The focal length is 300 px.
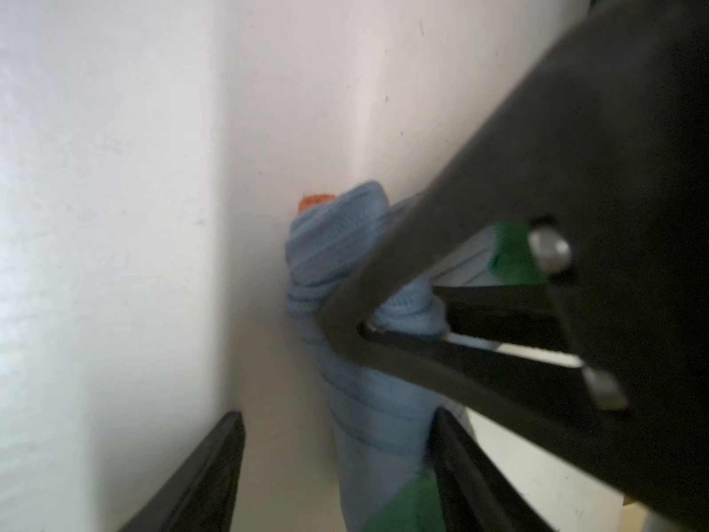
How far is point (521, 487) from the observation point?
9.88 inches

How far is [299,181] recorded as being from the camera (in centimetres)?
9.6

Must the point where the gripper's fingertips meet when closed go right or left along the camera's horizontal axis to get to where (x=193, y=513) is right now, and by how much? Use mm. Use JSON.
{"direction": "left", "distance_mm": 29}

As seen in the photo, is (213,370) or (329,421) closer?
(213,370)

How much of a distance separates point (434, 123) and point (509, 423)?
0.356 feet

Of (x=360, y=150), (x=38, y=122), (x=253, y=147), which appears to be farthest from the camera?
(x=360, y=150)

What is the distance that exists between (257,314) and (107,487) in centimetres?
5.7

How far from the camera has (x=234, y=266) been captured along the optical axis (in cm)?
8.8

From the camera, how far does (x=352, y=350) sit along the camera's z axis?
8.2cm

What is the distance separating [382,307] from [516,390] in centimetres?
3.2

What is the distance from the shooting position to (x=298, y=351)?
105 millimetres

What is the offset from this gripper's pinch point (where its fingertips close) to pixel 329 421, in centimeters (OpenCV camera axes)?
(-0.3, 0.9, 2.3)

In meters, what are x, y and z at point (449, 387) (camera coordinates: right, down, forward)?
(0.020, 0.024, 0.066)

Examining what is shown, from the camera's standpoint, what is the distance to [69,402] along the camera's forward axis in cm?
7.0

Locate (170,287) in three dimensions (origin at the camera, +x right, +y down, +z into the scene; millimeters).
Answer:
(-51, 5, 79)

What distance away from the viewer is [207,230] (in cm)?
8.2

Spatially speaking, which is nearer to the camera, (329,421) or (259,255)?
(259,255)

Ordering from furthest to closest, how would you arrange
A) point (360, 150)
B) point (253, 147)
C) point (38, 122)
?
point (360, 150), point (253, 147), point (38, 122)

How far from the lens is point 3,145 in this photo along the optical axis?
0.056 m

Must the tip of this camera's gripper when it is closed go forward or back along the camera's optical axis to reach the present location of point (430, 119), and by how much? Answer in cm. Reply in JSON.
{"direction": "forward", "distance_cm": 3.0}

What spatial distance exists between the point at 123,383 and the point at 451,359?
3.29 inches

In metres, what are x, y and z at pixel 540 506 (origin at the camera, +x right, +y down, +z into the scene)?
(0.166, 0.203, 0.284)

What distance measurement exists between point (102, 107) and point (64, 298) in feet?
0.140

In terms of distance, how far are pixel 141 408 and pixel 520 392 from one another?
0.307ft

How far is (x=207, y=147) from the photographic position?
0.257 feet

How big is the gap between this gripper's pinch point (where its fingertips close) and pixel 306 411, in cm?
2.0

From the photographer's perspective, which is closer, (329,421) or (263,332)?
(263,332)
